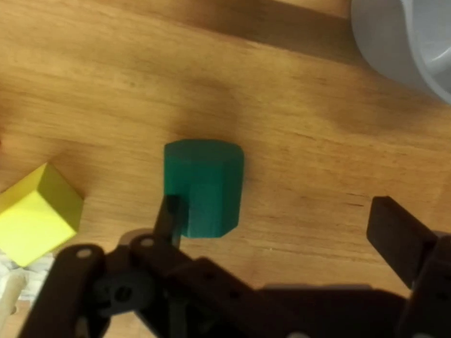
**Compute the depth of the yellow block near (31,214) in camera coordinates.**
about 16.2 centimeters

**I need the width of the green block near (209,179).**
about 3.8 centimeters

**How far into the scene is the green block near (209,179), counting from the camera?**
about 15.5 centimeters

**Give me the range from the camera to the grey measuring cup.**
about 13.9 centimeters

